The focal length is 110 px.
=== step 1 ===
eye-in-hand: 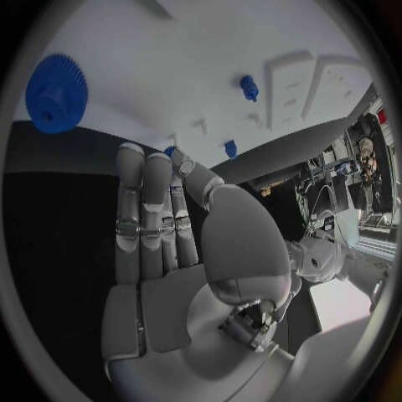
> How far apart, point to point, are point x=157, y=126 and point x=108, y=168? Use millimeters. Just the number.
129
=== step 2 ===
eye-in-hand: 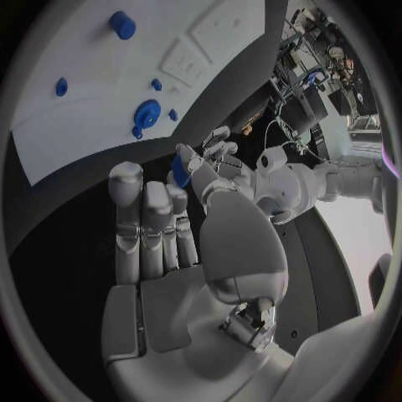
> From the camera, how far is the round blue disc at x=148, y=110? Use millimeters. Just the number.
179
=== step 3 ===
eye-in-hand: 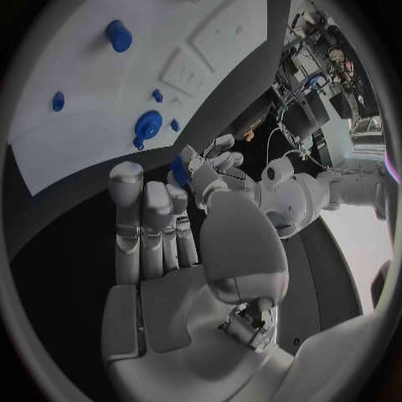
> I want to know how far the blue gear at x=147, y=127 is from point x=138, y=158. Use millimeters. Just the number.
126
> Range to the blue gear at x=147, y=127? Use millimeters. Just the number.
187
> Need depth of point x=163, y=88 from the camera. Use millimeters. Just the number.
150
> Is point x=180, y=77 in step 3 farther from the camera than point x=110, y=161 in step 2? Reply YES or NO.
NO
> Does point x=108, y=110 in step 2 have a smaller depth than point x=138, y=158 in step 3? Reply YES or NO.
YES
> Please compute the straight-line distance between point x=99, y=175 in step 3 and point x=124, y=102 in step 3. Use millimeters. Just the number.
162
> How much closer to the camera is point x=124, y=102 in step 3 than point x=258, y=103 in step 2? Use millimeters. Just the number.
831
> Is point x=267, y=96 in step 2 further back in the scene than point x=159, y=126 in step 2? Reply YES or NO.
YES
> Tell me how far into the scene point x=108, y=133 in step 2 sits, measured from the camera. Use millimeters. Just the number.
157
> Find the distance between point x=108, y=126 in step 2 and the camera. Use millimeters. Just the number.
146
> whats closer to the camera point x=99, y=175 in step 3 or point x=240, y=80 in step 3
point x=99, y=175 in step 3
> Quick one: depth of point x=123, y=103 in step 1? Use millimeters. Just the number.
74
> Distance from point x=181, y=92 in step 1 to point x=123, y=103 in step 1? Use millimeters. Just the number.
53
